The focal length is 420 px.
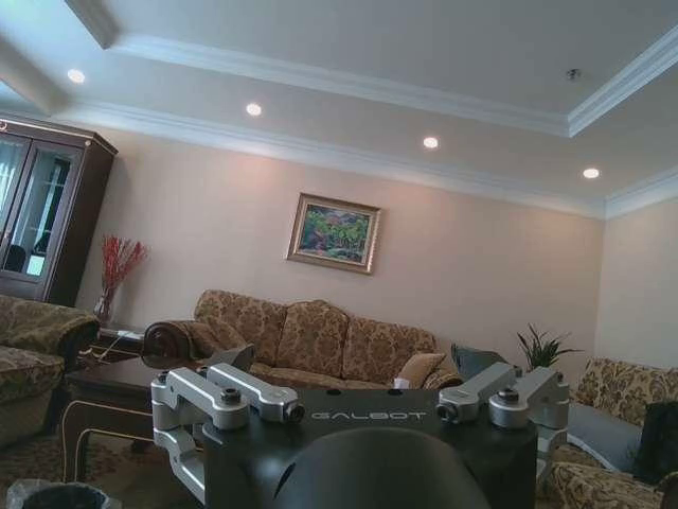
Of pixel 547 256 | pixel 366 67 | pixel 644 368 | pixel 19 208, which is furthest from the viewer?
pixel 547 256

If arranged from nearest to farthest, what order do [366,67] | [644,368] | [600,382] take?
[644,368], [600,382], [366,67]

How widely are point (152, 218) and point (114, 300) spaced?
798 mm

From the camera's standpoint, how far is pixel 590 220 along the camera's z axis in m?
3.963

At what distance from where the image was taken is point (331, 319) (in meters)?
3.457

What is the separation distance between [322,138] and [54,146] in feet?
7.423

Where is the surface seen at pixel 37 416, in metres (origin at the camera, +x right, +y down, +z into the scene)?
(-1.488, 0.798, 2.061)

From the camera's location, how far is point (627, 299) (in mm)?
3488

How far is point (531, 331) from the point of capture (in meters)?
3.766

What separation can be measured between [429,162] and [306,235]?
1.355 meters

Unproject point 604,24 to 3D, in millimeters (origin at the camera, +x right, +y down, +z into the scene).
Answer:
(1404, -1206, 2121)

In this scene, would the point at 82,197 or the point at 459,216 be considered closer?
the point at 82,197

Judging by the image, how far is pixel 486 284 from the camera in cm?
381.6

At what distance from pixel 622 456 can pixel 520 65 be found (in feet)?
7.229

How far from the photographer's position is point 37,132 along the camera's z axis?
11.188 feet

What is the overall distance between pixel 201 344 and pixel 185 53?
207.2 centimetres

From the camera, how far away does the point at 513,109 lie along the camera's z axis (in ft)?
9.830

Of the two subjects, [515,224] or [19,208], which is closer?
[19,208]

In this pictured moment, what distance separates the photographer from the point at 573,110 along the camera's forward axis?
290.2cm

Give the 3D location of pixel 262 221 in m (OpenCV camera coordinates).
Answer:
(-0.657, -0.336, 3.823)

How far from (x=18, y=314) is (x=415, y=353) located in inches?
105.71

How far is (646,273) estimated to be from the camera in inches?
131.47
